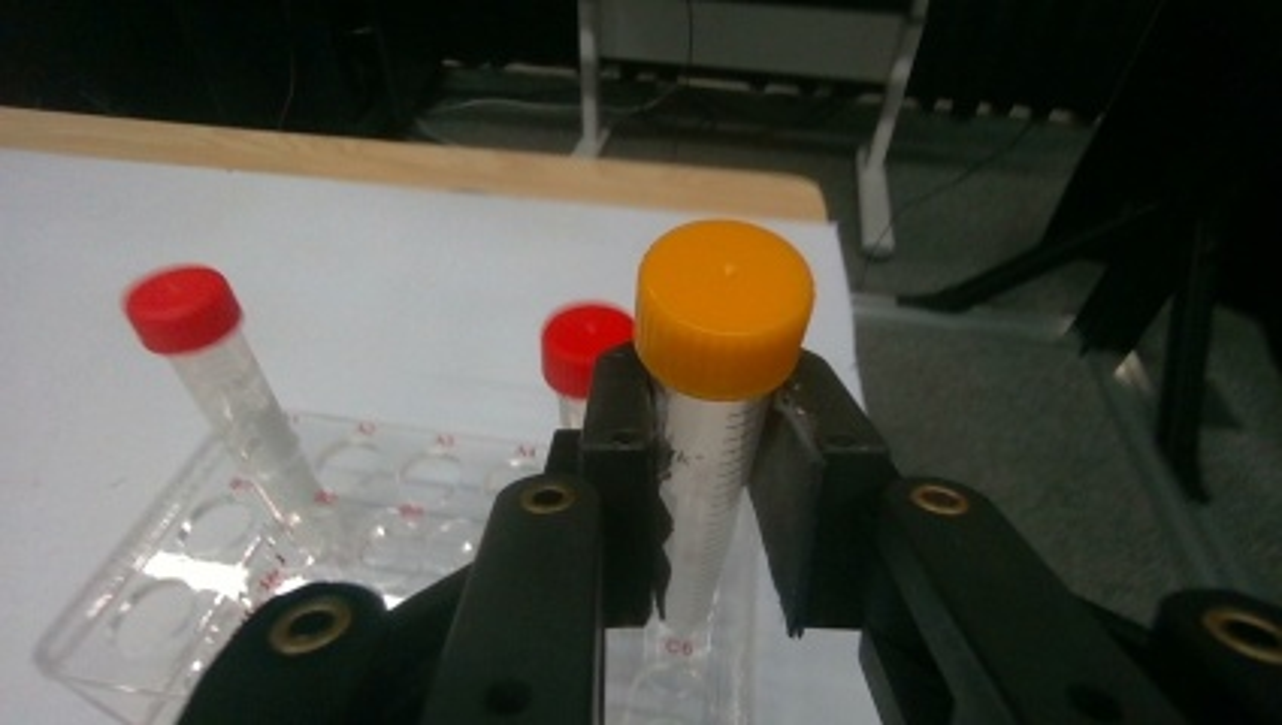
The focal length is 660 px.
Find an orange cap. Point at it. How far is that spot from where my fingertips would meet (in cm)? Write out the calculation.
Where the fingertips would meet: pixel (691, 400), depth ≈ 11.2 cm
Orange cap: pixel (724, 279), depth ≈ 6.6 cm
Ahead = object depth - fingertip depth = 6.6 - 11.2 = -4.6 cm
Right of the fingertips ≈ 0.0 cm
Down from the fingertips ≈ -1.5 cm
Total distance = √(ahead² + right² + down²) = √((-4.6)² + 0.0² + (-1.5)²) = 4.8 cm
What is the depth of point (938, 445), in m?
1.081
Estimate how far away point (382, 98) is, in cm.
163.7
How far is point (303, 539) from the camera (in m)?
0.166
